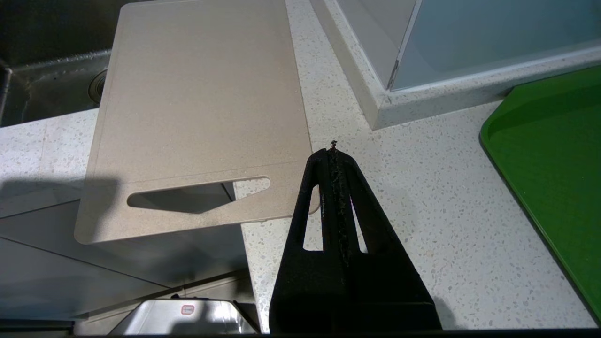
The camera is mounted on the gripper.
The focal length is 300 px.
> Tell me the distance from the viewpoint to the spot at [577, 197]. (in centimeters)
31cm.
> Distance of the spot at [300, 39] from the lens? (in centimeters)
42cm.
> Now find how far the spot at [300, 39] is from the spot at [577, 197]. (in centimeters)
37cm.
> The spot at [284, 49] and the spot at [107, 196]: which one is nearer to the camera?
The spot at [107, 196].
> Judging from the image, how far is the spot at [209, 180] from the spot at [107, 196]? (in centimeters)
11cm.
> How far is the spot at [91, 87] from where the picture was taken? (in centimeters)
67cm.
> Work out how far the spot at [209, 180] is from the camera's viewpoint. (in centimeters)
33cm.
